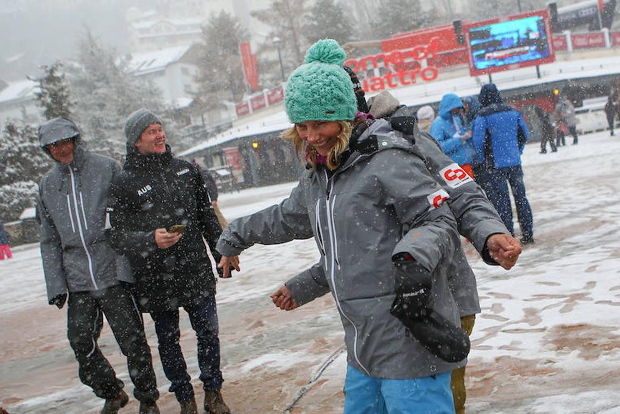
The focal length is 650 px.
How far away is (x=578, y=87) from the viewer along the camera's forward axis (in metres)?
35.2

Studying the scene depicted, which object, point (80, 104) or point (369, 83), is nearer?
point (369, 83)

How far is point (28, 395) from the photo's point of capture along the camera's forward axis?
5.07 metres

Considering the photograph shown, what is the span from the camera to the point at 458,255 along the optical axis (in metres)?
2.31

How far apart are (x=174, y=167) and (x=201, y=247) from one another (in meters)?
0.50

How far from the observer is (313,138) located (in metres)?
2.28

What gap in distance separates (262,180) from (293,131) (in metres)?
33.3

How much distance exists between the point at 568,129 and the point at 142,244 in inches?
1033

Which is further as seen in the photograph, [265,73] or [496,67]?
[265,73]

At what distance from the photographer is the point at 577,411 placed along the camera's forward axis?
311 centimetres

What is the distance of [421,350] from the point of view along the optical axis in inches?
82.1

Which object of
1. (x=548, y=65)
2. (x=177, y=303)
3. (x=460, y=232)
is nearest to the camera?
(x=460, y=232)

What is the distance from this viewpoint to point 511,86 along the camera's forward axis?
30353 millimetres

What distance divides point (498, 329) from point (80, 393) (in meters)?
3.08

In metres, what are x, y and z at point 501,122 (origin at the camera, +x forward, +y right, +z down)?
(7.09, 2.09, -0.92)

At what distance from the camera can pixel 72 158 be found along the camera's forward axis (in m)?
4.01

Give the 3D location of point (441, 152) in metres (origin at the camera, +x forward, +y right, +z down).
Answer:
(2.43, 0.49, -0.20)

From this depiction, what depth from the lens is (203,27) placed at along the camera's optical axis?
63.7 m

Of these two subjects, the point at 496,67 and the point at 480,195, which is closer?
the point at 480,195

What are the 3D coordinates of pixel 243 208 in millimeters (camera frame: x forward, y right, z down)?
(19935, -2015, 42)

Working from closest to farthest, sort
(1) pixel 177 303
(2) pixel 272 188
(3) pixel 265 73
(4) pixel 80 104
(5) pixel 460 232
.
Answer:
(5) pixel 460 232, (1) pixel 177 303, (2) pixel 272 188, (4) pixel 80 104, (3) pixel 265 73

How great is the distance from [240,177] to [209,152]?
225cm

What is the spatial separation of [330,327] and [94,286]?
218 centimetres
